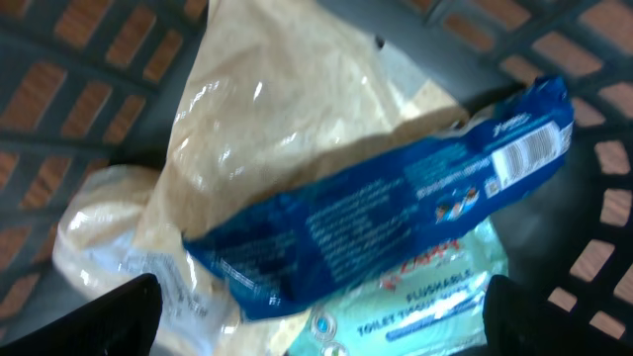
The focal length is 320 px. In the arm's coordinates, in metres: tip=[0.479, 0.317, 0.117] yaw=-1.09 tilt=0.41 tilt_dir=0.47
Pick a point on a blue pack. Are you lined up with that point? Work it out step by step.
Blue pack: at (315, 240)
Where the gripper would land: (314, 255)
Offset right in the image ~ 0.001 m
Offset up in the image ~ 0.005 m
Image right, in the arm's axes = (cos(yaw), sin(yaw)) = (cos(-1.09), sin(-1.09)) = (0.462, -0.887)
Image up, in the arm's axes = (-sin(yaw), cos(yaw)) = (0.887, 0.462)
Move = offset right * image right + offset up * image up = 0.001 * (0.462, -0.887) + 0.005 * (0.887, 0.462) = (0.005, 0.001) m
Target = tip + move = (0.479, 0.317) + (0.005, 0.001) = (0.484, 0.318) m
Length of the move = sqrt(0.005**2 + 0.001**2) = 0.005 m
Lined up (within 0.02 m)? 0.005 < 0.02, so yes
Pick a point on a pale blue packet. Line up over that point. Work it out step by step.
Pale blue packet: at (409, 314)
Where the gripper would land: (314, 255)
Offset right in the image ~ 0.048 m
Offset up in the image ~ -0.036 m
Image right, in the arm's axes = (cos(yaw), sin(yaw)) = (cos(-1.09), sin(-1.09)) = (0.462, -0.887)
Image up, in the arm's axes = (-sin(yaw), cos(yaw)) = (0.887, 0.462)
Move = offset right * image right + offset up * image up = 0.048 * (0.462, -0.887) + (-0.036) * (0.887, 0.462) = (-0.010, -0.059) m
Target = tip + move = (0.479, 0.317) + (-0.010, -0.059) = (0.469, 0.258) m
Length of the move = sqrt((-0.010)**2 + (-0.059)**2) = 0.060 m
Lined up to begin with (within 0.02 m)? 0.060 >= 0.02, so no
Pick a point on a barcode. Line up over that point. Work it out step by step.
Barcode: at (532, 151)
Where the gripper would land: (314, 255)
Offset right in the image ~ 0.097 m
Offset up in the image ~ 0.044 m
Image right, in the arm's axes = (cos(yaw), sin(yaw)) = (cos(-1.09), sin(-1.09)) = (0.462, -0.887)
Image up, in the arm's axes = (-sin(yaw), cos(yaw)) = (0.887, 0.462)
Move = offset right * image right + offset up * image up = 0.097 * (0.462, -0.887) + 0.044 * (0.887, 0.462) = (0.084, -0.066) m
Target = tip + move = (0.479, 0.317) + (0.084, -0.066) = (0.563, 0.251) m
Length of the move = sqrt(0.084**2 + (-0.066)**2) = 0.107 m
Lined up to begin with (within 0.02 m)? 0.107 >= 0.02, so no
